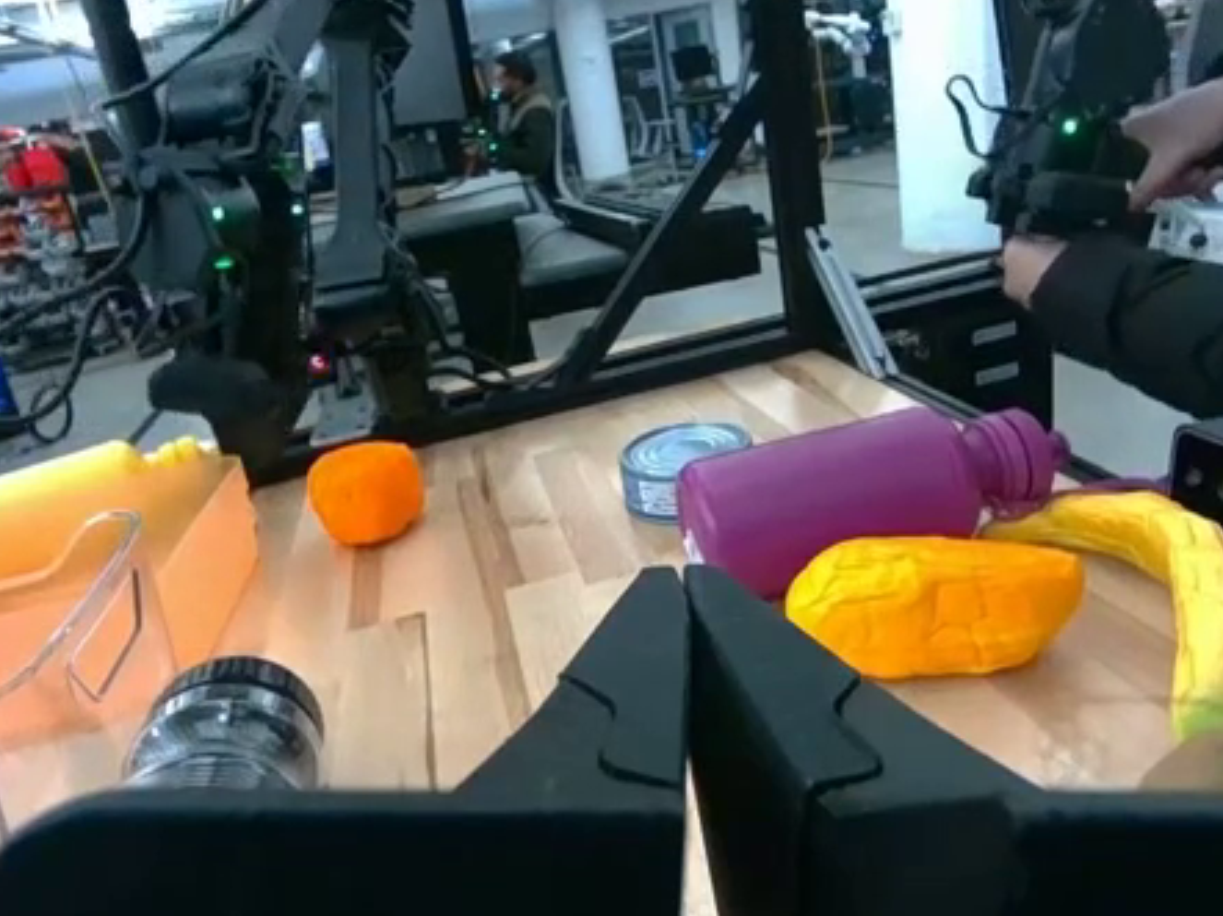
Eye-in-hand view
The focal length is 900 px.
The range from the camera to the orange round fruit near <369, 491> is 22.4 inches.
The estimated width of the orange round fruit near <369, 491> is 2.8 inches.
